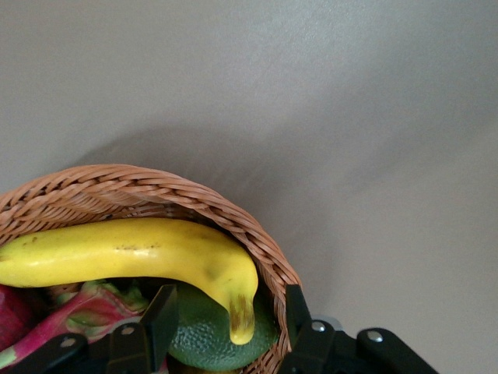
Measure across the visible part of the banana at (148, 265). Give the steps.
Physical span ≈ 15.3 cm
Endpoints: (26, 234), (255, 293)
Apparent span = sqrt((255 - 26)^2 + (293 - 234)^2) = 236 px
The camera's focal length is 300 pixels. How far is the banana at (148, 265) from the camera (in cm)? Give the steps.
Depth = focal length * physical span / apparent span = 300 * 15.3 / 236 = 19.4 cm
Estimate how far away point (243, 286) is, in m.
0.17
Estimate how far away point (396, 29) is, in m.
0.21
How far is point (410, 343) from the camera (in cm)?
28.2
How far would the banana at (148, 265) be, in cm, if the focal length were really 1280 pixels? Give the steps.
Depth = focal length * physical span / apparent span = 1280 * 15.3 / 236 = 83.0 cm
